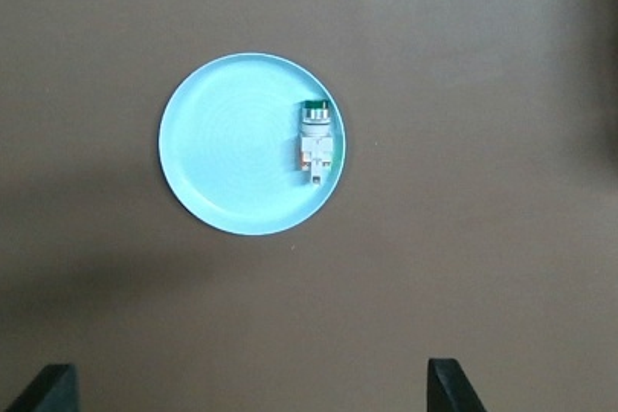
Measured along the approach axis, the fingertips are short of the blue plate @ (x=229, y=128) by forty-four centimetres.
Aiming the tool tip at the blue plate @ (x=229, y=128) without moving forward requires five centimetres left and five centimetres up.
